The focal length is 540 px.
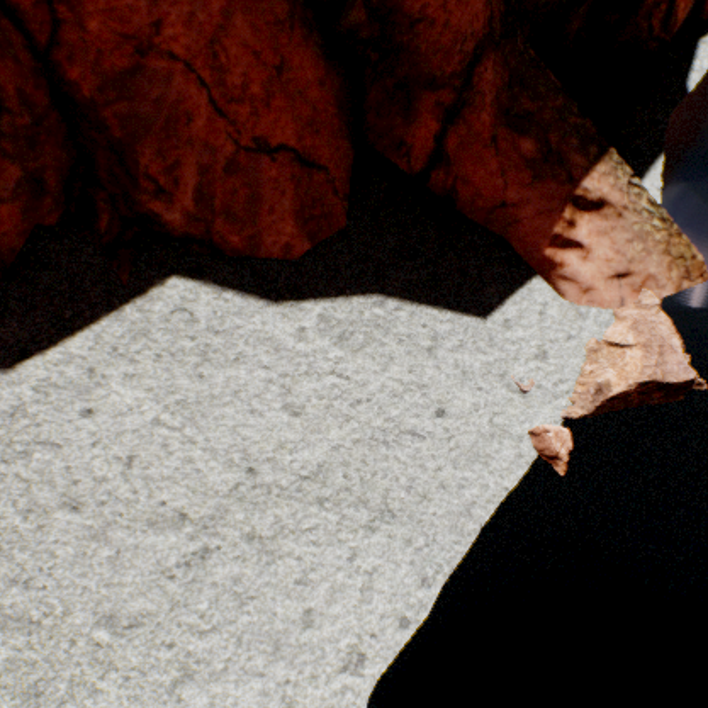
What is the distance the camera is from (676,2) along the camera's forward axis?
16276 millimetres

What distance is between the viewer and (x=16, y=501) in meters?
7.26

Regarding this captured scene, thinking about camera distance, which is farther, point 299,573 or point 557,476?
point 557,476

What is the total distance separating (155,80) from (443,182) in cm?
509

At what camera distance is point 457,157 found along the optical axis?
1096 centimetres

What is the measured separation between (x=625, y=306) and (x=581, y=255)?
135cm

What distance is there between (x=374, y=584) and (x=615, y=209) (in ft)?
29.0

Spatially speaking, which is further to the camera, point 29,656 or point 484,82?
point 484,82

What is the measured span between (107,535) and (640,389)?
329 inches

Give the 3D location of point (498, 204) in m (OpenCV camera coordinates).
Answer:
(2.92, -2.91, 10.91)

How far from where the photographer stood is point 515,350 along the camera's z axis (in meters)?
9.54

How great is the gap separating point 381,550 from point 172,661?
288 cm

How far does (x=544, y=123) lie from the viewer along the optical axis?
1145 cm

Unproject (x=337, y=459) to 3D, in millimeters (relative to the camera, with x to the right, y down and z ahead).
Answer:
(-216, 1587, 8017)

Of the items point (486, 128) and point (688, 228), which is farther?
point (688, 228)

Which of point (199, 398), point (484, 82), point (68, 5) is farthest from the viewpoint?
point (484, 82)

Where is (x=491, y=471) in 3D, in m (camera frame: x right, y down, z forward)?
(2.21, 1.87, 8.27)

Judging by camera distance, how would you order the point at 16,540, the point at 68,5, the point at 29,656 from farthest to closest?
the point at 68,5, the point at 16,540, the point at 29,656

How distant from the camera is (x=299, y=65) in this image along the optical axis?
410 inches

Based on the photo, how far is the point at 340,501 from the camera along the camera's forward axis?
7.71m

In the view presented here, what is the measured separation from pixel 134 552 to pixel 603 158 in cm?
1128

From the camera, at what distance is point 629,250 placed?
35.4 ft

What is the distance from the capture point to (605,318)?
10276 millimetres
